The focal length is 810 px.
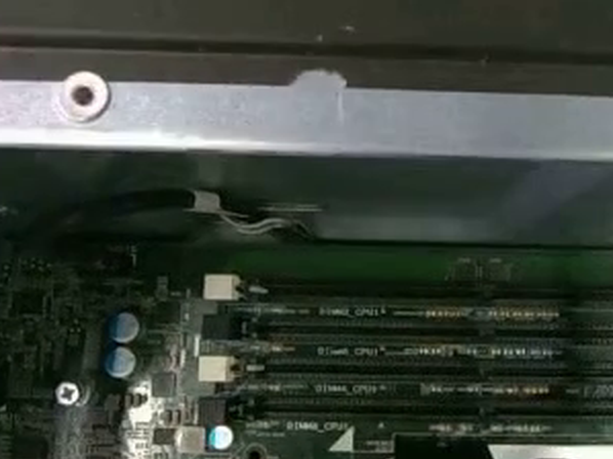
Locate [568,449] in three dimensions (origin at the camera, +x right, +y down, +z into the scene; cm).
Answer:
(7.1, 5.9, 21.7)

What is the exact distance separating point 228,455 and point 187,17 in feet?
0.541

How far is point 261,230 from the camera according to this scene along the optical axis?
215 millimetres

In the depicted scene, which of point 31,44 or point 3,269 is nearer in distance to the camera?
point 31,44

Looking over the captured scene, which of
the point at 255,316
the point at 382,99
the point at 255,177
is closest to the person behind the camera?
the point at 382,99

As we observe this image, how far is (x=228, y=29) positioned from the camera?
81 millimetres

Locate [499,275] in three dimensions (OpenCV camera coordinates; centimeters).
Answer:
(5.4, 1.3, 22.4)

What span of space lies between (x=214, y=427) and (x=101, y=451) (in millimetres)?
33

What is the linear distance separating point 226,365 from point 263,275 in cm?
3.1

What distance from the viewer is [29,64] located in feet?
0.273

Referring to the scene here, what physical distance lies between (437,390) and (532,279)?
40 mm

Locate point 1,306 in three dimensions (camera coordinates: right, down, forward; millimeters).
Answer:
(-83, 21, 235)

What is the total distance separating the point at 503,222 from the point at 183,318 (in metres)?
0.093

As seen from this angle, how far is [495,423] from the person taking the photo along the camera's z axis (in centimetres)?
21.9

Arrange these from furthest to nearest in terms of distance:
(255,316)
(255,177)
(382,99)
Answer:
(255,316), (255,177), (382,99)

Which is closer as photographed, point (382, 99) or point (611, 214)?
point (382, 99)

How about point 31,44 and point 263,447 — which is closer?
point 31,44

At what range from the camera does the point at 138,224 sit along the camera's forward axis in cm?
21.7

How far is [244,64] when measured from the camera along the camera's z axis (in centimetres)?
8.2

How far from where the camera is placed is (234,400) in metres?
0.211

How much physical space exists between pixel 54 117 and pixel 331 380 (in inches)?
6.07

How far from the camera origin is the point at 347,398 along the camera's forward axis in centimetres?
22.4

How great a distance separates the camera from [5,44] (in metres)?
0.084
